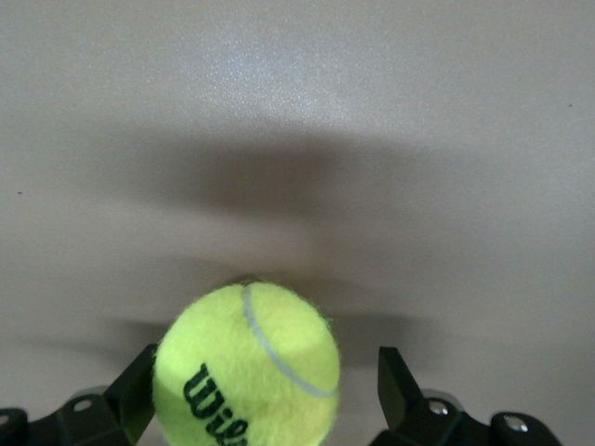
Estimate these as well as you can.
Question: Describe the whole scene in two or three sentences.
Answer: A yellow-green tennis ball with black lettering and a pale curved seam sits at the bottom of the view, between two black gripper fingers. Behind it is a plain, greyish-beige surface with soft shadows and a faint bright patch near the top.

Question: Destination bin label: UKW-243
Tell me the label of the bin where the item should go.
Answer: The item should go in the bin labelled UKW-243.

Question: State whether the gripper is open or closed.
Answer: The gripper is open.

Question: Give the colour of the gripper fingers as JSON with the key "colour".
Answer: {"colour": "black"}

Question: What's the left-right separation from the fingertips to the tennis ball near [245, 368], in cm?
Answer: Close to 0.7 cm left.

